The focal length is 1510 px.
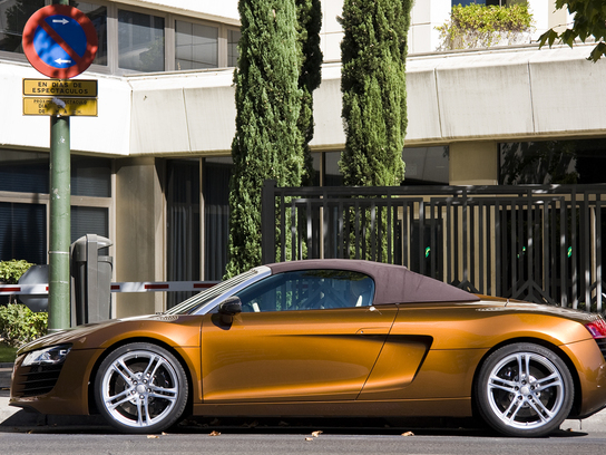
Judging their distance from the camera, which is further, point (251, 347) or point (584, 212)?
point (584, 212)

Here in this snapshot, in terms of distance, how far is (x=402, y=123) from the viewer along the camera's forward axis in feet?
81.0

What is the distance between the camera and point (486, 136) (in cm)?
2714

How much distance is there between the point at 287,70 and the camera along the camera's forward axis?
70.5ft

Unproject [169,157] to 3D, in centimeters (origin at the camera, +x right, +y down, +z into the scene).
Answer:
(-279, -146, 3173)

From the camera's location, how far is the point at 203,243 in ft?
106

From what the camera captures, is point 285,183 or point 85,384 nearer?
point 85,384

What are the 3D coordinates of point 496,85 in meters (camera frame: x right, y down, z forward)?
(3.40, -2.50, 26.67)

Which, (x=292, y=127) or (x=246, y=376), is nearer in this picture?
(x=246, y=376)

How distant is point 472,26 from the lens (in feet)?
96.6

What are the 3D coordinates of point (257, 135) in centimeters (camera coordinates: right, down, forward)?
(-63, -129, 2119)

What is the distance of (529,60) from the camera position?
2627cm

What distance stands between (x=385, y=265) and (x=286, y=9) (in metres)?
10.4

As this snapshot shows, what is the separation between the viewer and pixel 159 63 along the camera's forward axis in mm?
32632

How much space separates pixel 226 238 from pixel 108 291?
17.0m

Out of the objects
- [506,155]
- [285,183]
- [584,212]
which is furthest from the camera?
[506,155]

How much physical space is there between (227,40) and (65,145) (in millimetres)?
20910

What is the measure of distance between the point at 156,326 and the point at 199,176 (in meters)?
21.1

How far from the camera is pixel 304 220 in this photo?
23.0m

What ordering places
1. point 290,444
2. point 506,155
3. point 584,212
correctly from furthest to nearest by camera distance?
1. point 506,155
2. point 584,212
3. point 290,444

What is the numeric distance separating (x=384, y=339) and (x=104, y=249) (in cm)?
545

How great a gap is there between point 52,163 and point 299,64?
1036 cm

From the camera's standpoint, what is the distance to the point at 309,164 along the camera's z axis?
80.5ft
